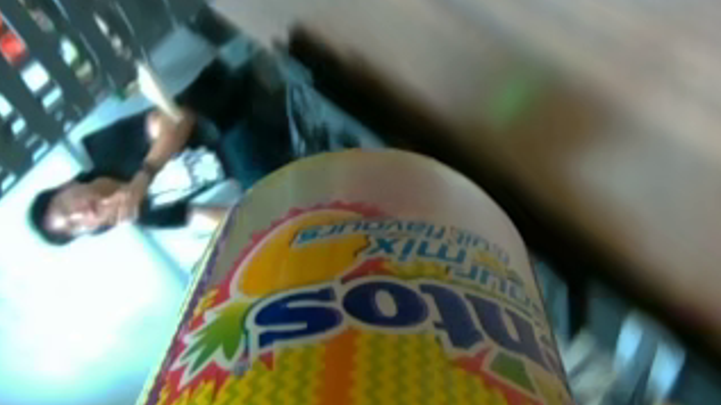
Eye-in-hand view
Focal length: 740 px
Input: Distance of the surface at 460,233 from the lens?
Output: 10.1 centimeters
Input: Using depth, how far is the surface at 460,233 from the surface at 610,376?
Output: 26.5 centimeters
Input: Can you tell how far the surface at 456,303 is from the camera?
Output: 8.5 centimeters
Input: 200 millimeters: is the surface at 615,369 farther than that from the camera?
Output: yes
